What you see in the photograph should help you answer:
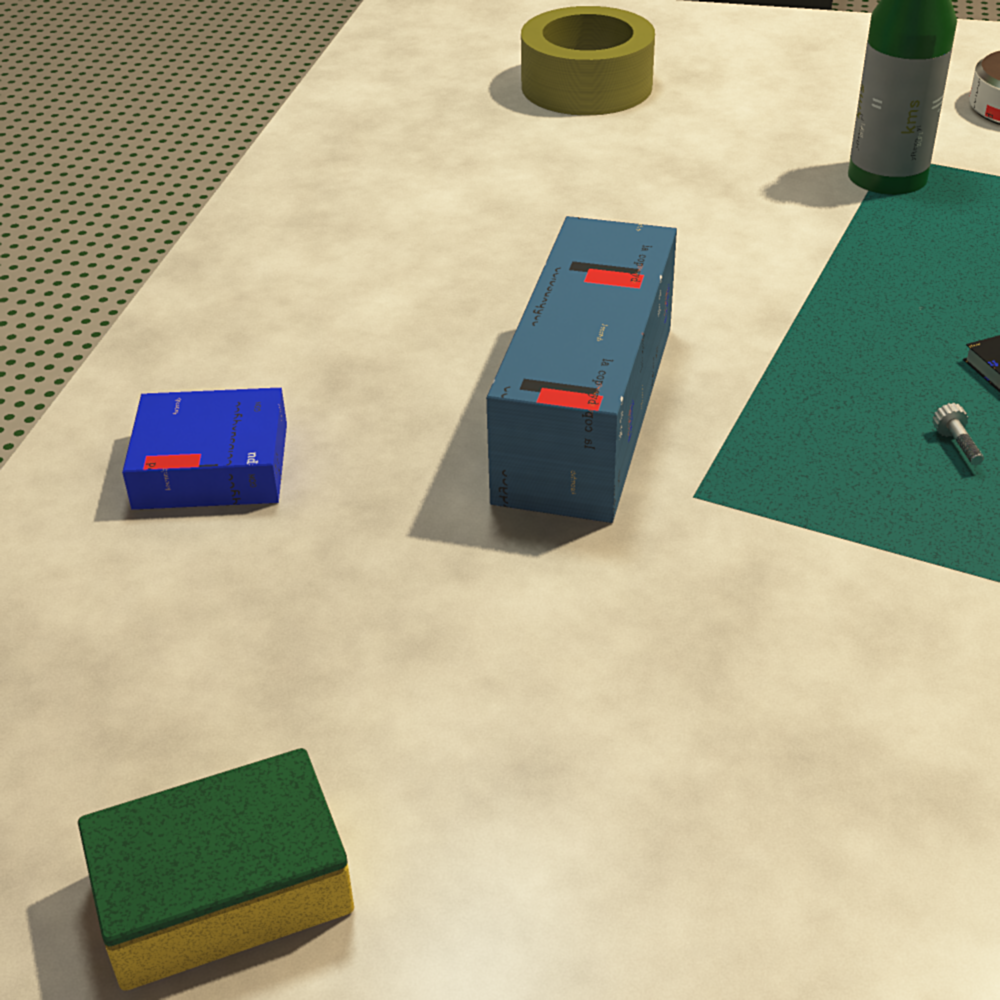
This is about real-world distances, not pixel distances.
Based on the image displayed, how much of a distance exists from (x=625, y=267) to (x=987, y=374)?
0.24 metres

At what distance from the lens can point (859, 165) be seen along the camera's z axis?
42.69 inches

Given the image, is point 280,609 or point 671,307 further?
point 671,307

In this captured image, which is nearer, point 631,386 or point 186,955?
point 186,955

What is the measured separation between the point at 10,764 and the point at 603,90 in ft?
2.45

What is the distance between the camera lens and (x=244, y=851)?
1.960 feet

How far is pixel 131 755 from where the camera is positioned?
2.256 feet

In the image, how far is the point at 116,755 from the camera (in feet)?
2.26

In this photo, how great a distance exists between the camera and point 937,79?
1.03 meters

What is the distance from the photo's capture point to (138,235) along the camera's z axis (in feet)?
8.50

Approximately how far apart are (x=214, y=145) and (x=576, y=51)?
1.82 metres

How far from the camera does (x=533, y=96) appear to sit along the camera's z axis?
3.969 feet

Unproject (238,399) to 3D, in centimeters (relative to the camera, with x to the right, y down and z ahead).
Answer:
(-15.4, -5.9, 85.4)

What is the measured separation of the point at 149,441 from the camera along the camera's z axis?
825mm

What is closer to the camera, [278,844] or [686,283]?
[278,844]

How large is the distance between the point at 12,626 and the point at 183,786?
18.6 centimetres

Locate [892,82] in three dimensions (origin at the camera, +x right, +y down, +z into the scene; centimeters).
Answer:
(27.9, -29.6, 103.0)
